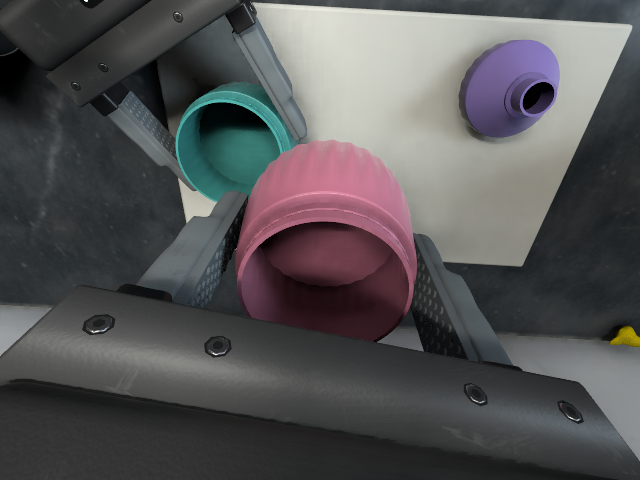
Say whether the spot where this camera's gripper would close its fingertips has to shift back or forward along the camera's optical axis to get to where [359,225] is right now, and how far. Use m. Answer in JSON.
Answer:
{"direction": "back", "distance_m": 0.053}

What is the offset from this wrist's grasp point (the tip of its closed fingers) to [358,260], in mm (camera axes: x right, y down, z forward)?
(17, 15, 12)

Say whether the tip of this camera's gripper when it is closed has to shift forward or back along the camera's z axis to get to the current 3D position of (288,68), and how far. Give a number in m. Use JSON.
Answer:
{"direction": "forward", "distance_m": 0.078}

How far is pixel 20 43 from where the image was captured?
15.7cm

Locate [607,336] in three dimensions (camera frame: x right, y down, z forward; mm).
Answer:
(334, 112, 368)

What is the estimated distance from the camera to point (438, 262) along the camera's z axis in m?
0.131

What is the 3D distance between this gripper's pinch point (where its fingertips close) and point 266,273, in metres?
0.036

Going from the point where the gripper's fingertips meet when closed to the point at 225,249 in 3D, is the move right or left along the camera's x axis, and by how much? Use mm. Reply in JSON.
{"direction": "left", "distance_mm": 37}

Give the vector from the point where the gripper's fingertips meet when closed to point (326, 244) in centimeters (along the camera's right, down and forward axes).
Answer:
(0.0, 0.7, 0.8)

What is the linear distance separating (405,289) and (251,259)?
0.211 ft

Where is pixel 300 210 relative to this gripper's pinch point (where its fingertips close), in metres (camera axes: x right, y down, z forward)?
(-0.010, -0.006, -0.048)

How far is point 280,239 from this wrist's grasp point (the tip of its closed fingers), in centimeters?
2.5

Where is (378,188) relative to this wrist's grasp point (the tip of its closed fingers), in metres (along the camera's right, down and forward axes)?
(0.018, -0.015, -0.034)

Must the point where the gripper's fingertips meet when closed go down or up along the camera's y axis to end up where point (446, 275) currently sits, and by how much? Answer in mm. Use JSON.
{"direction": "down", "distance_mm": 18}

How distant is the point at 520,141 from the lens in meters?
0.252

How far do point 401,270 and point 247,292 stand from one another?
6.1 centimetres

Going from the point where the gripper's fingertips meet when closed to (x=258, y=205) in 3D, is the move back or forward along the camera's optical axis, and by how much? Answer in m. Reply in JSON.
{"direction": "back", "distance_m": 0.035}

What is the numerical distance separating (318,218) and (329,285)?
0.082m

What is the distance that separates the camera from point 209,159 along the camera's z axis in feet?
0.866

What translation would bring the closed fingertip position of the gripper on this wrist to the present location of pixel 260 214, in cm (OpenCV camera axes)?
(-2.4, -0.5, -4.2)
